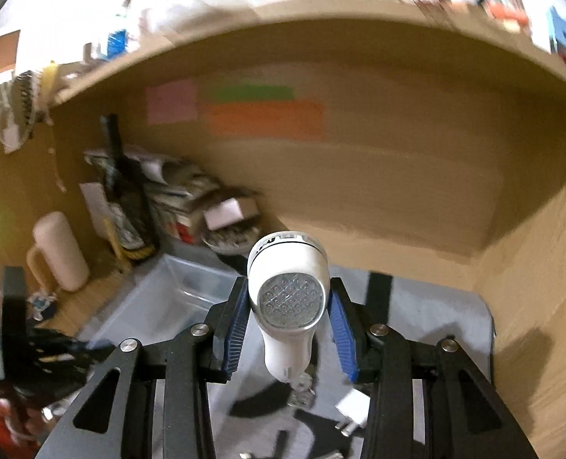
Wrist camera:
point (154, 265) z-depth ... 37.4 cm
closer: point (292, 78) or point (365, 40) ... point (365, 40)
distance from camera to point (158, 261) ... 38.0 cm
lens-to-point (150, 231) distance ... 36.8 cm
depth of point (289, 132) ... 36.4 cm
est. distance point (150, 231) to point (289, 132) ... 28.7 cm
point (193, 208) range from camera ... 38.9 cm
